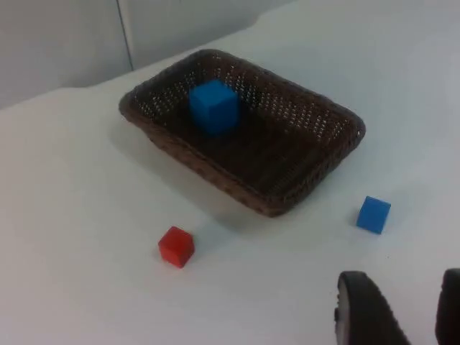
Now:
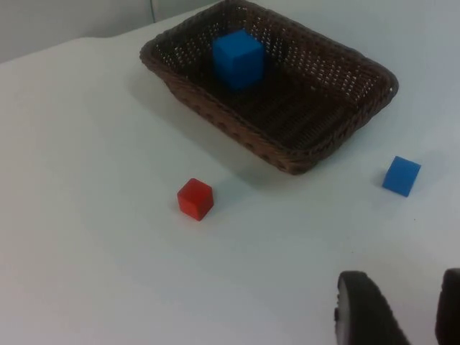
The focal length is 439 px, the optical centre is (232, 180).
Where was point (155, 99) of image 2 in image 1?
[135, 147]
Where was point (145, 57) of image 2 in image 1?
[124, 109]
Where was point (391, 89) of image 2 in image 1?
[358, 133]
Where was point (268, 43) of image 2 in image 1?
[242, 89]
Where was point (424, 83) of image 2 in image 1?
[391, 122]
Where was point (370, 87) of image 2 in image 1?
[339, 130]
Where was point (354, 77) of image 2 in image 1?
[324, 121]
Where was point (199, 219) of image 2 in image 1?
[181, 266]
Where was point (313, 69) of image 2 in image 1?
[285, 113]
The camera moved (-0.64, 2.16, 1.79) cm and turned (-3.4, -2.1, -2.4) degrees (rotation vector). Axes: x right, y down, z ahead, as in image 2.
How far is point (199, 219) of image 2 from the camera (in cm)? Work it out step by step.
Match in image 1: (181, 266)
Lens distortion: small
Corrected for the turn = (181, 266) rotated by (3.4, 2.1, 2.4) degrees = (195, 237)
Parallax in y = 237 − 219 = 18 px
Pixels from centre = 237 − 180 = 57 px
Depth = (focal length × move down − pixels from centre × move ahead) ÷ parallax = (439 × 2.16 − 57 × 1.79) ÷ 18 = (948.24 − 102.03) ÷ 18 = 846.21 ÷ 18 = 47.0 cm
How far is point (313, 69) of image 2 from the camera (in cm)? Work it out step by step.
Match in image 1: (285, 113)
Lens distortion: small
Corrected for the turn = (285, 113) rotated by (3.4, 2.1, 2.4) degrees = (305, 88)
Parallax in y = 88 − 69 = 19 px
Pixels from centre = 88 − 180 = -92 px
Depth = (focal length × move down − pixels from centre × move ahead) ÷ parallax = (439 × 2.16 − (-92) × 1.79) ÷ 19 = (948.24 − (-164.68)) ÷ 19 = 1112.92 ÷ 19 = 58.6 cm
